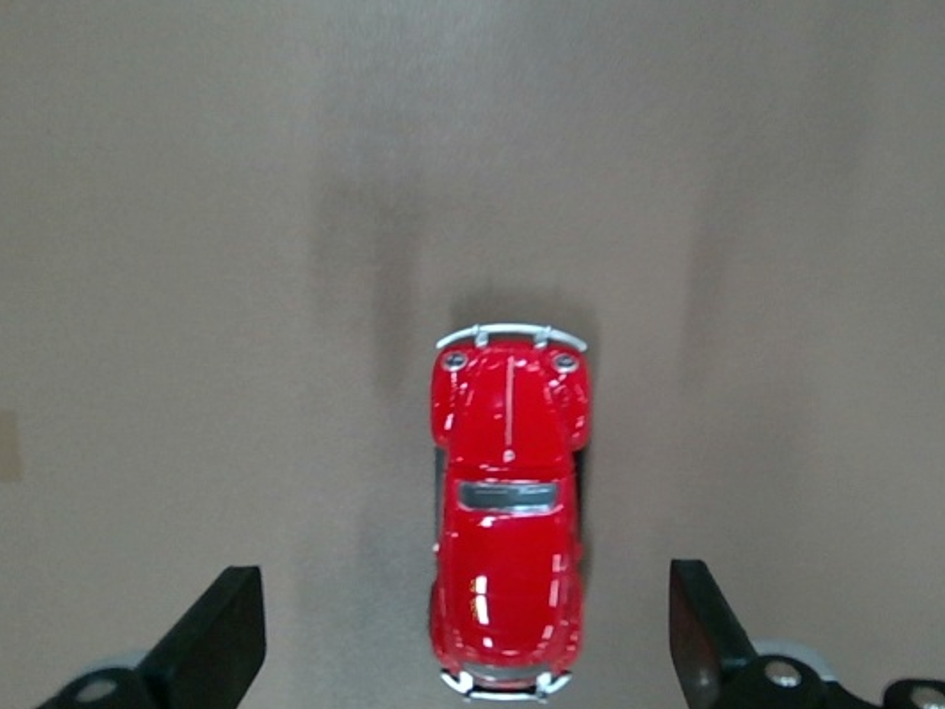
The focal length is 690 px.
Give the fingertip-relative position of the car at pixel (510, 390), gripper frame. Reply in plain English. 0.4 inches right, 1.6 inches up and 1.0 inches forward in the gripper frame.
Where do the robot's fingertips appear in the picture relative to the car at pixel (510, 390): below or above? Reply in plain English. In the picture, the robot's fingertips are below the car at pixel (510, 390).
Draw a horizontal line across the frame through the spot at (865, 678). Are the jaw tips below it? No.
